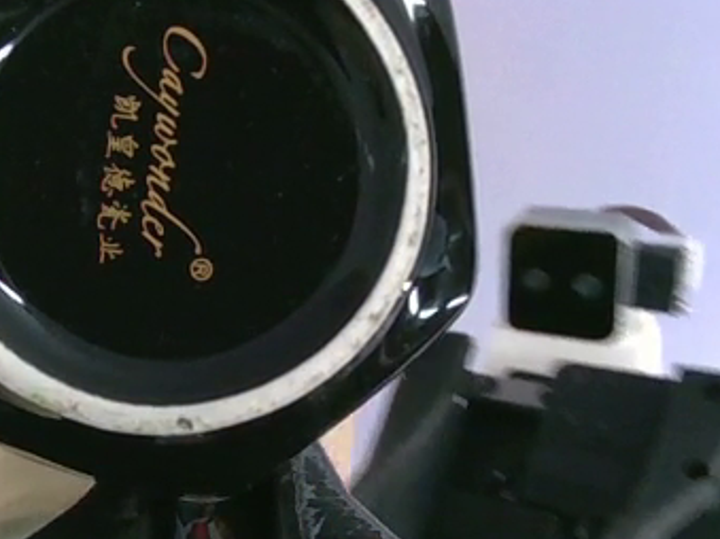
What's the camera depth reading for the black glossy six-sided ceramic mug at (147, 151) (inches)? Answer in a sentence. The estimated depth of the black glossy six-sided ceramic mug at (147, 151) from the camera is 3.3 inches.
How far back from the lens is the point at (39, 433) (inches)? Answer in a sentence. In this image, the depth of the point at (39, 433) is roughly 3.1 inches.
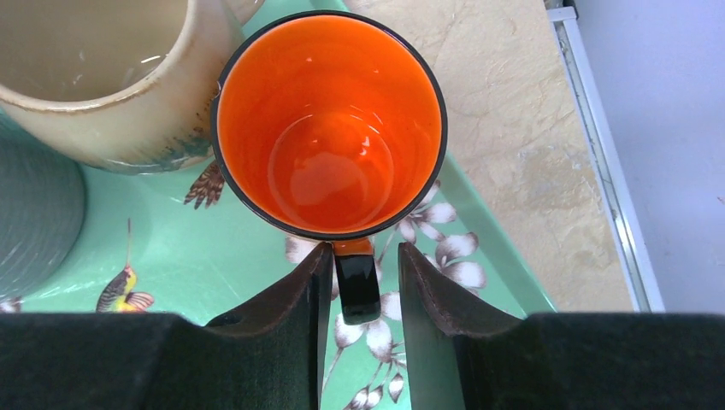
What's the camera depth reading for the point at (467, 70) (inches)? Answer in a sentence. The estimated depth of the point at (467, 70) from the camera is 9.6 inches.
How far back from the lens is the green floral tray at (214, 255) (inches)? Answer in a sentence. In this image, the depth of the green floral tray at (214, 255) is roughly 8.1 inches.
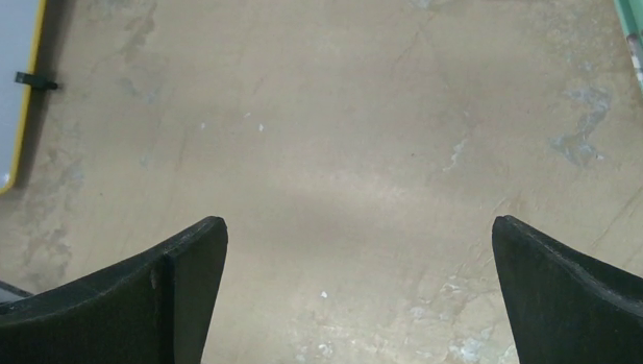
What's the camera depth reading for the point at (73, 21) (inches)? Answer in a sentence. The estimated depth of the point at (73, 21) from the camera is 23.1 inches.
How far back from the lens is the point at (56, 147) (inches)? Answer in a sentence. In this image, the depth of the point at (56, 147) is roughly 22.6 inches.
